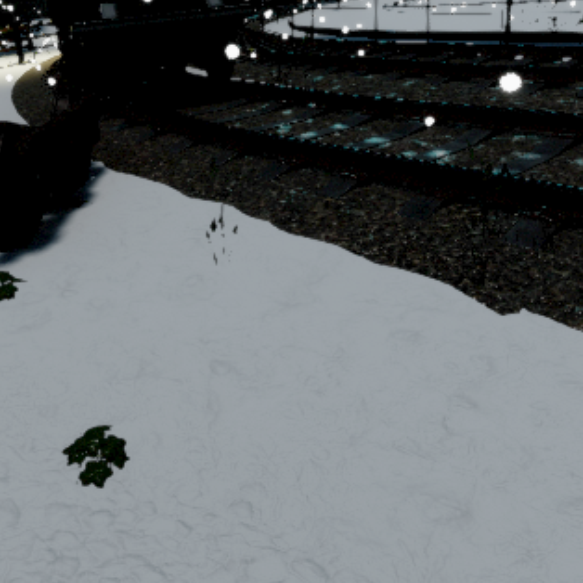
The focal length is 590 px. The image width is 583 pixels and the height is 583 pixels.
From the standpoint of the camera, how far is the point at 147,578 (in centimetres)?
198

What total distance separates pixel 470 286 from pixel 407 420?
1297mm

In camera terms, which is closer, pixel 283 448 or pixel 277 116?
pixel 283 448

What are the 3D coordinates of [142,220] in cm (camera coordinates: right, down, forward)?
(-130, -63, 499)

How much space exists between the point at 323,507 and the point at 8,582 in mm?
1095

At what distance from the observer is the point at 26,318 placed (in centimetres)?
353

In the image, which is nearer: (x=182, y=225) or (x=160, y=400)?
(x=160, y=400)

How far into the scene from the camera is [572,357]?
10.5 ft

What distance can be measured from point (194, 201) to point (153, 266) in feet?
4.51

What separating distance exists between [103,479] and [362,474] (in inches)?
39.1

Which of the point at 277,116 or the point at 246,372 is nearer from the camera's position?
the point at 246,372

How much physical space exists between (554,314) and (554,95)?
18.9ft

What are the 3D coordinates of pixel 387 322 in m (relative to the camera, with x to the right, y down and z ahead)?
(0.48, 0.13, 3.47)

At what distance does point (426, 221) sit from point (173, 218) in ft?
6.58

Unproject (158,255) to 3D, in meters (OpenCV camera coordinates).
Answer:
(-0.99, -0.28, 4.32)

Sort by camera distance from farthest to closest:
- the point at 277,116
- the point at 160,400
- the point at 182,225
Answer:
the point at 277,116 > the point at 182,225 > the point at 160,400

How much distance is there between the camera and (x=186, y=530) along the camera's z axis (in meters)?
2.21

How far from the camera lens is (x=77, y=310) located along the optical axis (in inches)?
142

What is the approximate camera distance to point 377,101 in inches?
294

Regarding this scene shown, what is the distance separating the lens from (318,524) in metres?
2.30

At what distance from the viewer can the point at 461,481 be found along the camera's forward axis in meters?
2.50

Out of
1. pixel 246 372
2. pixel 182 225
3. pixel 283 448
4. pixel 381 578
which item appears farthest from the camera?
pixel 182 225

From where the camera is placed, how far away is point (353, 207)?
4.85 m
